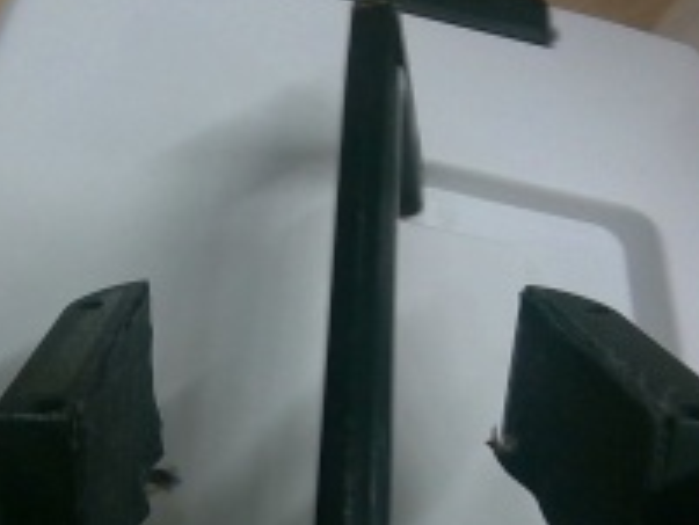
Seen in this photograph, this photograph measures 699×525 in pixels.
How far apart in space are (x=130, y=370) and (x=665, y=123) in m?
0.147

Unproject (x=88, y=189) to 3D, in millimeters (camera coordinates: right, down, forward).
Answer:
(-47, -13, 131)

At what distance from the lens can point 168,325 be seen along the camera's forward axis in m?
0.124

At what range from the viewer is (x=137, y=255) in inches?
5.03

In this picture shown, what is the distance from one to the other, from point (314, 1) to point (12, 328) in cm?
10.0

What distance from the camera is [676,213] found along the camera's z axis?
0.170 m

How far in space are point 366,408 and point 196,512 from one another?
0.043 meters

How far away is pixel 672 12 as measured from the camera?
0.724 feet

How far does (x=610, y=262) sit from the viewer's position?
164 mm

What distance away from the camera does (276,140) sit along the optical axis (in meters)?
0.149

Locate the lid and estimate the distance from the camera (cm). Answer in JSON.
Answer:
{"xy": [102, 112], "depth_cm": 14.0}

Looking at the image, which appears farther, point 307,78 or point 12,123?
point 307,78

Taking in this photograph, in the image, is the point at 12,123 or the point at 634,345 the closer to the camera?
the point at 634,345

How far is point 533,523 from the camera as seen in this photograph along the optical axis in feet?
0.408

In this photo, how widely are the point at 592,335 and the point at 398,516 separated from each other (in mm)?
48

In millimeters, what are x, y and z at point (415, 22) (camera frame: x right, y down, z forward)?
(14, -55, 180)

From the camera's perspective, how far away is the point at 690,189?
0.176 metres

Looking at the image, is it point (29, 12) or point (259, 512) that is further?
point (29, 12)
